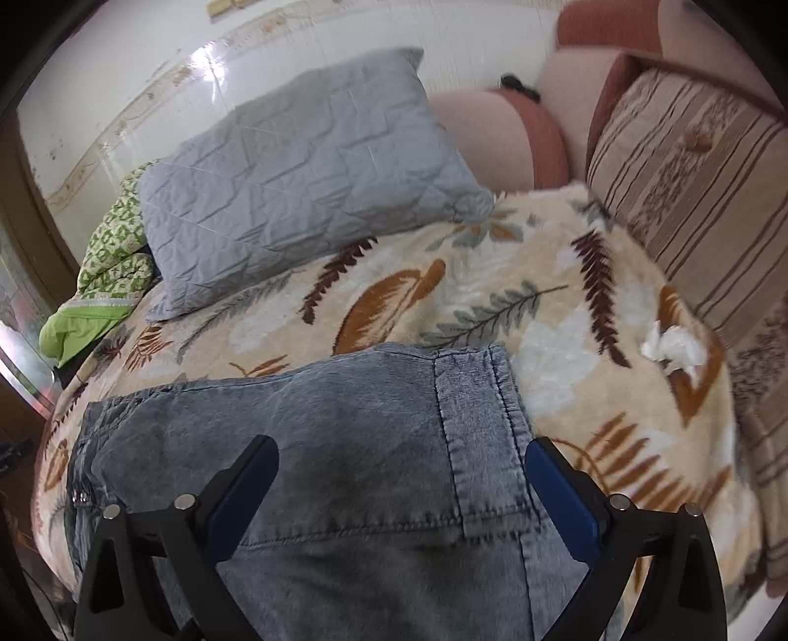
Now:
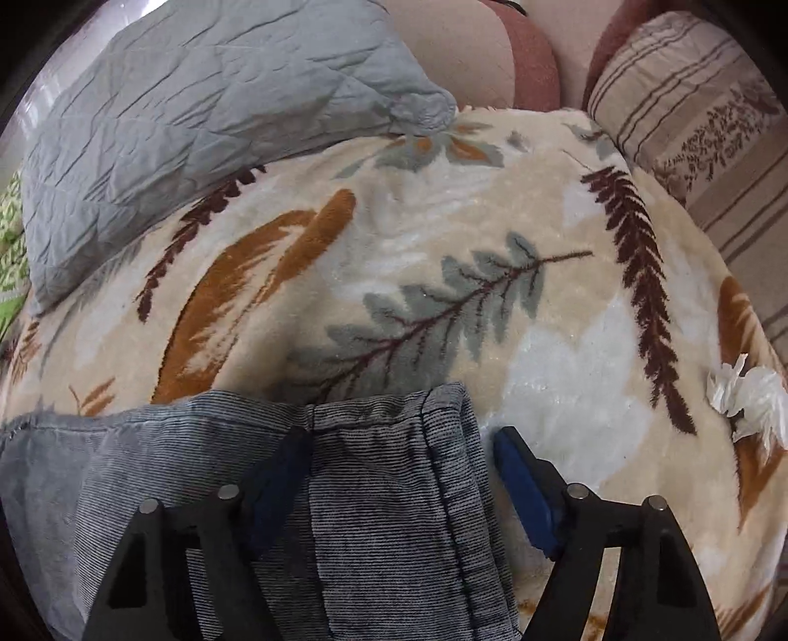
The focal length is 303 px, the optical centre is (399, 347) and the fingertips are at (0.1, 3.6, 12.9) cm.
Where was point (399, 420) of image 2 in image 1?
[480, 350]
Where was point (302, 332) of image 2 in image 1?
[425, 325]
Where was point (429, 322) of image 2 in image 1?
[485, 321]
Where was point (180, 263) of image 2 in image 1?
[333, 293]
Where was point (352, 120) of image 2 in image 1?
[431, 212]
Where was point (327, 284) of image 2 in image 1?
[435, 305]
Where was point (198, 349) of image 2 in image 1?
[362, 336]
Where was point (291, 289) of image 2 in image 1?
[421, 304]
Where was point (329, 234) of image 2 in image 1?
[435, 281]
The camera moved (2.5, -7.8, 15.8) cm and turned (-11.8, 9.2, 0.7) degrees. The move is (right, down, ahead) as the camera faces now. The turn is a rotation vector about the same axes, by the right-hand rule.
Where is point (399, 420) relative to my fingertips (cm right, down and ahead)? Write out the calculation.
In image 1: (480, 350)
Lens distortion: small
Corrected for the turn = (480, 350) rotated by (11.8, -9.2, -0.7) degrees = (430, 287)
Shift in y = 287 − 420 = -133 px
Pixels from centre = 287 − 347 = -60 px
Depth = (focal length × move down − pixels from centre × move ahead) ÷ shift = (303 × (-7.8) − (-60) × 15.8) ÷ (-133) = (-2363.4 − (-948)) ÷ (-133) = -1415.4 ÷ (-133) = 10.6 cm
Right of the camera = (x − centre x) × depth ÷ focal length = (399 − 399) × 10.6 ÷ 303 = 0.0 cm
Down from the camera = (y − centre y) × depth ÷ focal length = (420 − 347) × 10.6 ÷ 303 = 2.6 cm
Offset = (right, down, depth) − fingertips = (0.0, 2.6, 10.6) − (0.1, 3.6, 12.9) = (-0.1, -1.0, -2.3) cm
Between the fingers? maybe
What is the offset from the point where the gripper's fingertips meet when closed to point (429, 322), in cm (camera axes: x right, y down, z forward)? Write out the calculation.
In image 1: (485, 321)
Lens distortion: small
Corrected for the turn = (485, 321) rotated by (11.8, -9.2, -0.7) degrees = (436, 257)
Shift in y = 257 − 322 = -65 px
Pixels from centre = 257 − 347 = -90 px
Depth = (focal length × move down − pixels from centre × move ahead) ÷ shift = (303 × (-7.8) − (-90) × 15.8) ÷ (-65) = (-2363.4 − (-1422)) ÷ (-65) = -941.4 ÷ (-65) = 14.5 cm
Right of the camera = (x − centre x) × depth ÷ focal length = (429 − 399) × 14.5 ÷ 303 = 1.4 cm
Down from the camera = (y − centre y) × depth ÷ focal length = (322 − 347) × 14.5 ÷ 303 = -1.2 cm
Offset = (right, down, depth) − fingertips = (1.4, -1.2, 14.5) − (0.1, 3.6, 12.9) = (1.3, -4.8, 1.6) cm
Between the fingers? no
